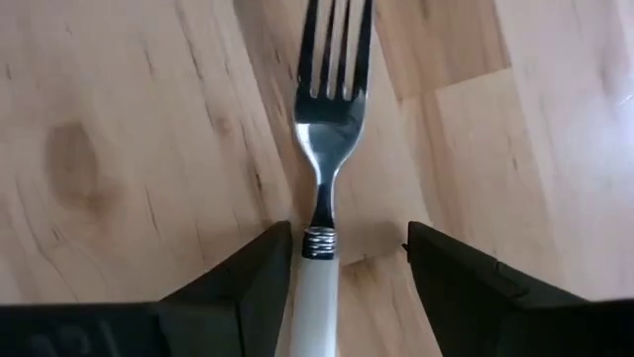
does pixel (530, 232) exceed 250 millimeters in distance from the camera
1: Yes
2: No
2: No
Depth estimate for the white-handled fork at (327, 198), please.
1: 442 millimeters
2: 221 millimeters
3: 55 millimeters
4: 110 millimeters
4: 110 millimeters
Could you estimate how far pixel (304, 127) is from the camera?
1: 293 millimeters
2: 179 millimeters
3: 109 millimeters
3: 109 millimeters
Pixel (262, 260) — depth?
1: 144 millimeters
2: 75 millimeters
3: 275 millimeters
2: 75 millimeters
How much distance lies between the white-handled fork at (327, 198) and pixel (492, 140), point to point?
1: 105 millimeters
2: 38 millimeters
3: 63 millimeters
3: 63 millimeters
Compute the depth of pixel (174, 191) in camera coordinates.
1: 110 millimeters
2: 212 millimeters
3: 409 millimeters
1: 110 millimeters
